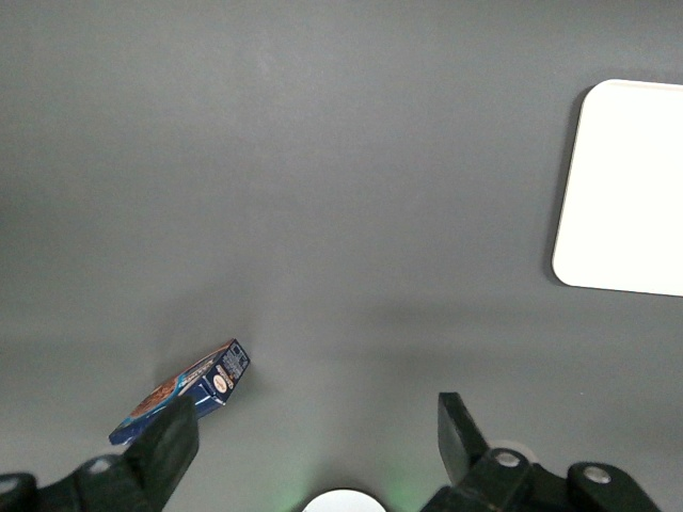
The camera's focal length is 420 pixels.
Along the camera's viewing axis, the spot at pixel x=517, y=306 is 21.5 inches out.
Along the camera's viewing axis, the spot at pixel x=498, y=298 is 21.3 inches out.
Along the camera's viewing axis, the spot at pixel x=575, y=315 is 21.7 inches out.
Along the camera's viewing axis, the spot at pixel x=586, y=408 is 23.5 inches out.
